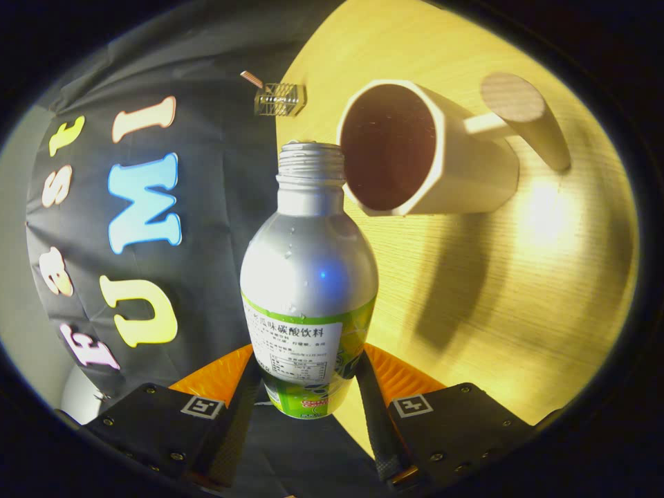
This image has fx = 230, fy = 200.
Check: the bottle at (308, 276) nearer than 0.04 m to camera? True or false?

false

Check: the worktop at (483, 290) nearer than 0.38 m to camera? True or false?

true

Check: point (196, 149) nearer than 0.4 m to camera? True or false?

false

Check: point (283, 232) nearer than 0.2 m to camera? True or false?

true

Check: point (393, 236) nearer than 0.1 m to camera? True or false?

false

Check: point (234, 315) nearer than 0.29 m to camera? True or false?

false

